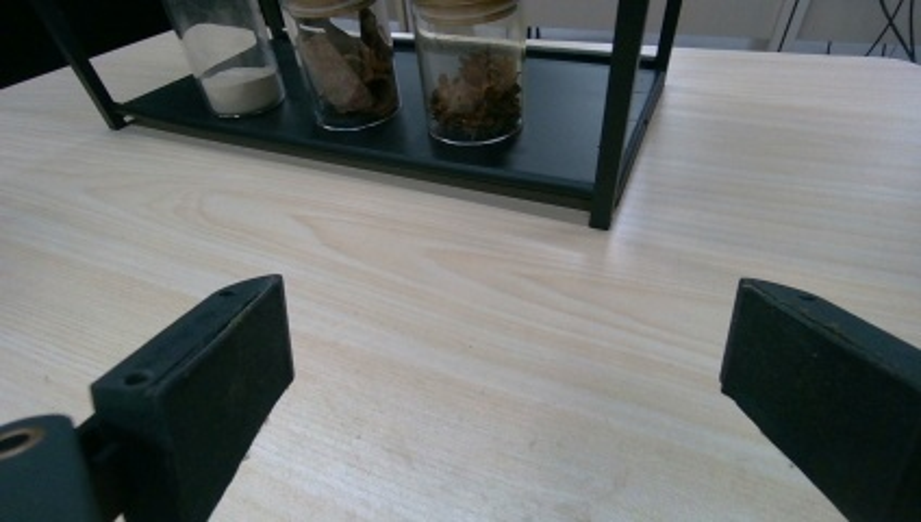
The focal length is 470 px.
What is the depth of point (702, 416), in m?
0.158
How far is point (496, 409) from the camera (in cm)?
16.5
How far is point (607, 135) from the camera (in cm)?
20.4
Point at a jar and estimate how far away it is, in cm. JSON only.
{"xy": [468, 29], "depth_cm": 24.8}
